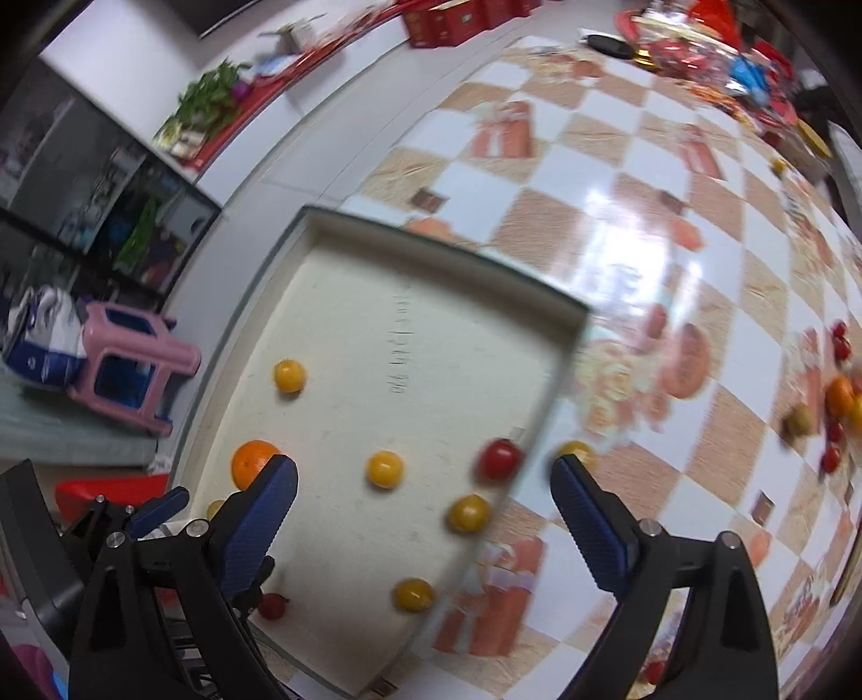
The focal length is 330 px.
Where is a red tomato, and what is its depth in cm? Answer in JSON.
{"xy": [501, 457], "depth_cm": 16.6}
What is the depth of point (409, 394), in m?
0.200
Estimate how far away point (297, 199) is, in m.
1.063
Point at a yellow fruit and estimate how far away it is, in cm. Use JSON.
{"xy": [384, 470], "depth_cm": 17.8}
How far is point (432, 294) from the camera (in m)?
0.210
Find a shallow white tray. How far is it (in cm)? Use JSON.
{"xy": [429, 351], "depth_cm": 20.3}
